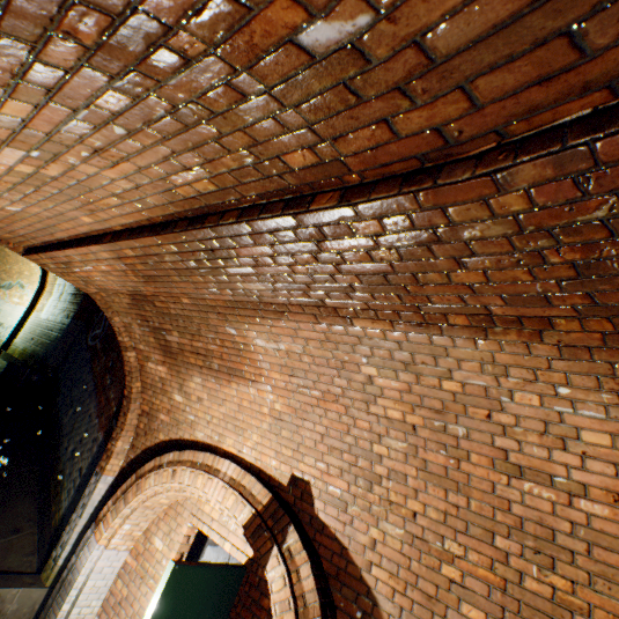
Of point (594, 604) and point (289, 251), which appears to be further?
point (594, 604)

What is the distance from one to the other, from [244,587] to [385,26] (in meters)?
4.71

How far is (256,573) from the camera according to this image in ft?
12.5

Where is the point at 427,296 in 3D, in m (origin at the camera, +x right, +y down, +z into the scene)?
(0.57, -0.06, 1.81)

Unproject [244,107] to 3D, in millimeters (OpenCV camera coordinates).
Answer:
(-201, -620, 1165)

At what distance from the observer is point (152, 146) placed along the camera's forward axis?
151 cm

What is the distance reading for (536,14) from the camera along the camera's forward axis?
2.53ft

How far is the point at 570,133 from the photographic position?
3.13ft

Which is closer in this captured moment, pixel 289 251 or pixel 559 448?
pixel 289 251

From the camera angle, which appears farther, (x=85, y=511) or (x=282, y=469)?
(x=85, y=511)

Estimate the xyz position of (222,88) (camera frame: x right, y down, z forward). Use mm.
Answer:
(-249, -627, 1081)

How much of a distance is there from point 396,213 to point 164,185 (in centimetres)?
122

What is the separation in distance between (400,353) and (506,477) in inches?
40.8

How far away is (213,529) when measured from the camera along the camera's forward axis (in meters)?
4.37

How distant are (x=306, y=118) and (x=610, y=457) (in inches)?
88.0

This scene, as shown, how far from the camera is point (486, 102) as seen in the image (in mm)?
996

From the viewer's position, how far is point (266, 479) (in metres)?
3.92

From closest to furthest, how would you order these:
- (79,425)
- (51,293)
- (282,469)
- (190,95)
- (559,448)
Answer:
(190,95) → (559,448) → (282,469) → (79,425) → (51,293)

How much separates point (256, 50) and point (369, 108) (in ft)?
1.14

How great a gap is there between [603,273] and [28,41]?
1.76m

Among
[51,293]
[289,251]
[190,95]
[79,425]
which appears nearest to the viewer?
[190,95]

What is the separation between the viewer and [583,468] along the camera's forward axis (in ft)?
6.75

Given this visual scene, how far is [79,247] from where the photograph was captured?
3322mm
